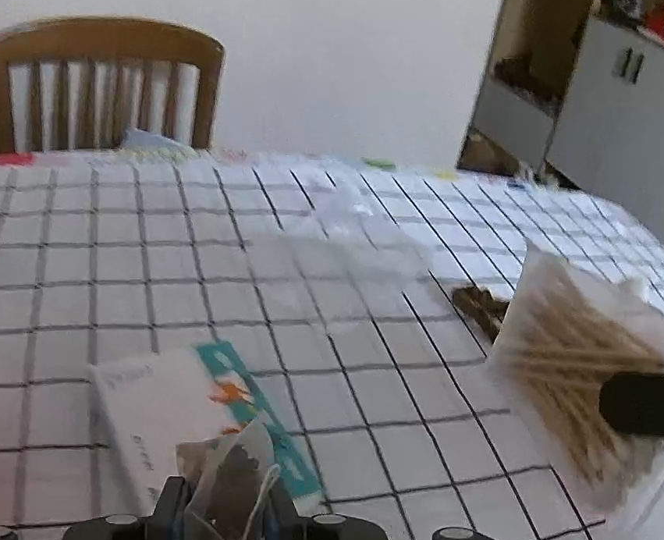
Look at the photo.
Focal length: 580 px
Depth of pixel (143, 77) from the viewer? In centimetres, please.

~105.4 cm

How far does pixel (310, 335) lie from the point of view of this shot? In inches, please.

~15.4 in

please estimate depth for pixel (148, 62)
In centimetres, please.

~104.0 cm

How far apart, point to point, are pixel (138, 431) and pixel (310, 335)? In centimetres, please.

~15.2 cm

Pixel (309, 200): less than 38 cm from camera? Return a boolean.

false

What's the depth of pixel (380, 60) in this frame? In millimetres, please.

~1333 mm

